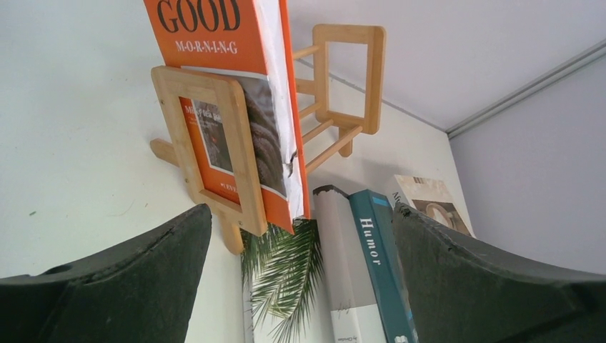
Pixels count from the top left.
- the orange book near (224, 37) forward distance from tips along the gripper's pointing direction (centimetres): 19.5
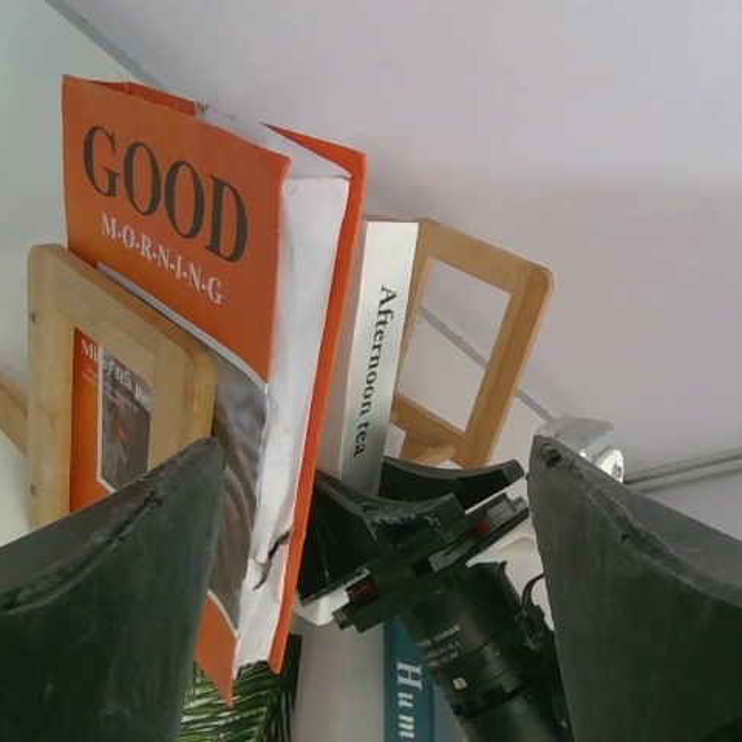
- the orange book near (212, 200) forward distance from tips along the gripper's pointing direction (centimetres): 14.1
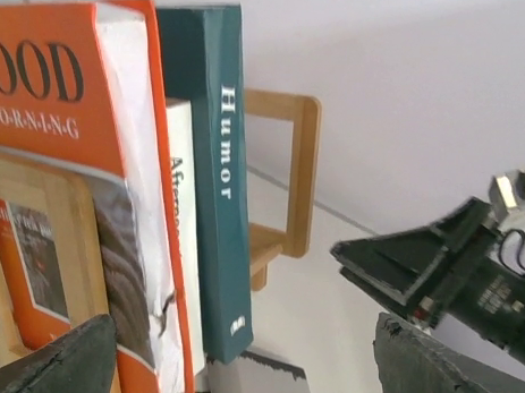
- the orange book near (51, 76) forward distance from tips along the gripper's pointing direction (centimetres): 17.1
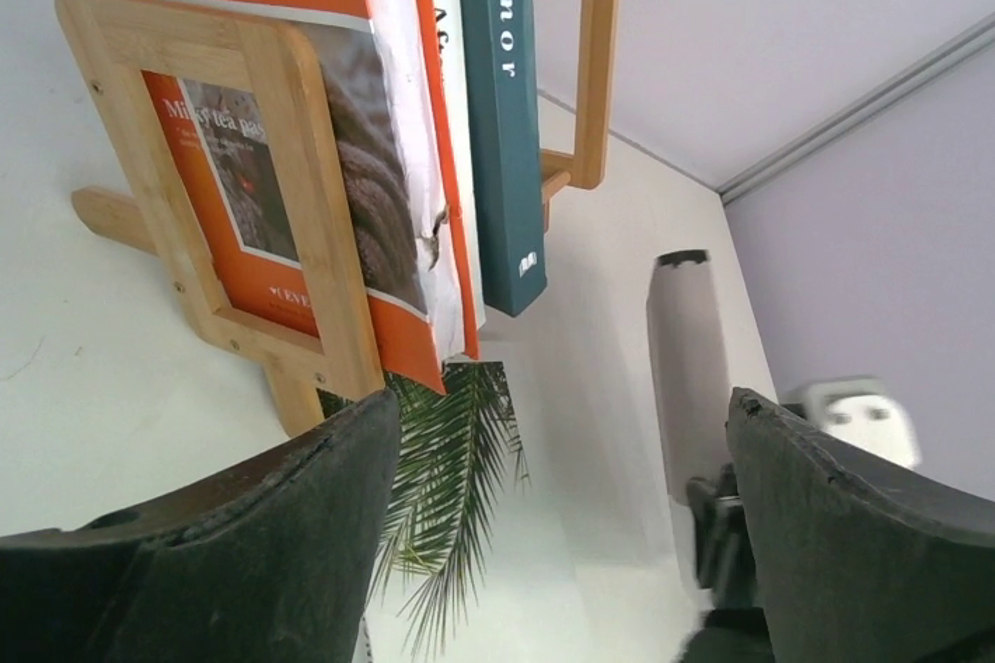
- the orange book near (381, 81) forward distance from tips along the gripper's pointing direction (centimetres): 14.1
